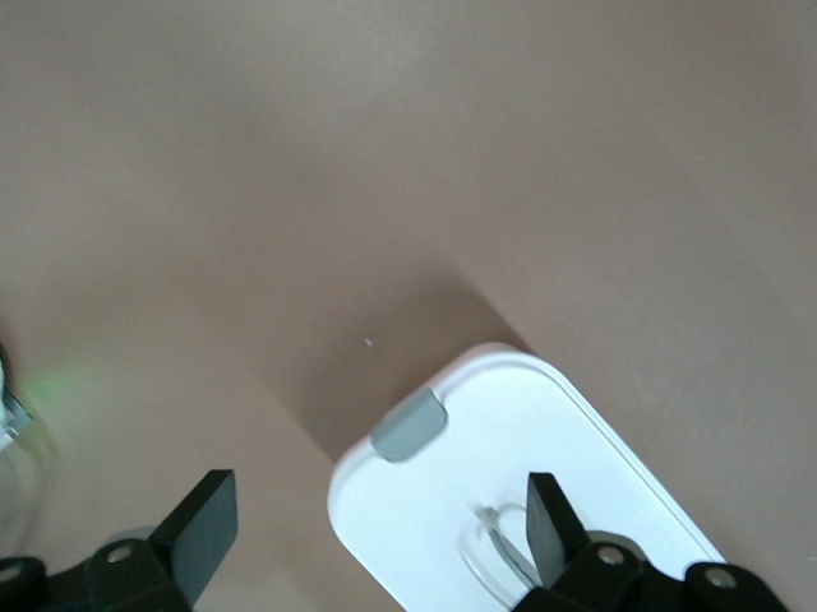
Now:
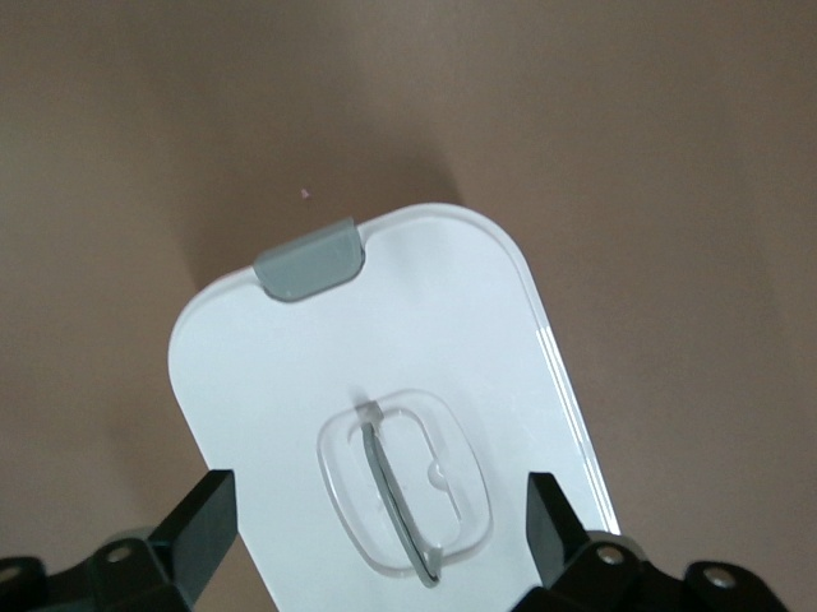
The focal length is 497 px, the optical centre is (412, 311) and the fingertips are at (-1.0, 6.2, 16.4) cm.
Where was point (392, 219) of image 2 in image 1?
[457, 380]
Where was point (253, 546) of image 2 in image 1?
out of view
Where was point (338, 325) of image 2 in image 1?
[445, 464]
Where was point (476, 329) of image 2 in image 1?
[544, 434]
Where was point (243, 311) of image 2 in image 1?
[375, 478]
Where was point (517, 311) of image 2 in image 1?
[569, 412]
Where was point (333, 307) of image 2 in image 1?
[437, 453]
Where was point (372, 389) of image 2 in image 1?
[484, 499]
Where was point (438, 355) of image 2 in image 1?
[523, 460]
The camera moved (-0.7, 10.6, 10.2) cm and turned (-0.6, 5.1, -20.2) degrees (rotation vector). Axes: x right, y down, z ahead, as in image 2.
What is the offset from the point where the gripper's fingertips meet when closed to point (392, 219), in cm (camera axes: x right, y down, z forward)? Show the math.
Same point in image 1: (457, 380)
Lens distortion: small
Corrected for the turn = (457, 380) rotated by (0.6, -5.1, 20.2) degrees = (388, 378)
Parallax in y = 378 - 219 = 159 px
Pixels from centre = 378 - 311 = 67 px
Depth = (focal length * move down - pixels from centre * move ahead) / parallax = (497 * 10.6 - 67 * 10.2) / 159 = (5268.2 - 683.4) / 159 = 4584.8 / 159 = 28.8 cm
Right of the camera = (x - centre x) * depth / focal length = (392 - 412) * 28.8 / 497 = -1.2 cm
Down from the camera = (y - centre y) * depth / focal length = (219 - 311) * 28.8 / 497 = -5.3 cm
From the fingertips = (right, down, depth) - fingertips = (-1.2, -5.3, 28.8) - (-1.0, 6.2, 16.4) = (-0.2, -11.5, 12.4) cm
Would closing now pinch that exact spot? no
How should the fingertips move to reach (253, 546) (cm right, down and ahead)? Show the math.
Same point in image 1: out of view, so can't triangulate
Depth by eye ~ 32.6 cm
Right of the camera ~ -10.6 cm
Down from the camera ~ 15.6 cm
From the fingertips = (right, down, depth) - fingertips = (-10.6, 15.6, 32.6) - (-1.0, 6.2, 16.4) = (-9.6, 9.4, 16.2) cm
Would closing now pinch that exact spot? no
